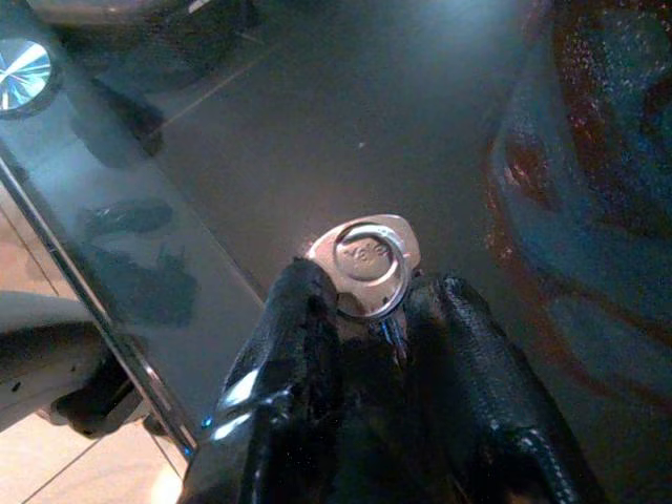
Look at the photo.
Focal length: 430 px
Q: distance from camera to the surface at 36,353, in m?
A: Around 0.273 metres.
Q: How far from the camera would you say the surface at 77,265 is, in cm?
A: About 13.0 centimetres.
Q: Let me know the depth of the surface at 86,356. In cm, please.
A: Roughly 32.0 centimetres from the viewpoint.
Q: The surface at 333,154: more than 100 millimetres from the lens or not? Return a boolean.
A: true
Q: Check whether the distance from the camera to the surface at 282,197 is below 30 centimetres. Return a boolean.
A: true
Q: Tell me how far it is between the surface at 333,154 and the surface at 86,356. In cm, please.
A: My estimate is 27.9 centimetres.
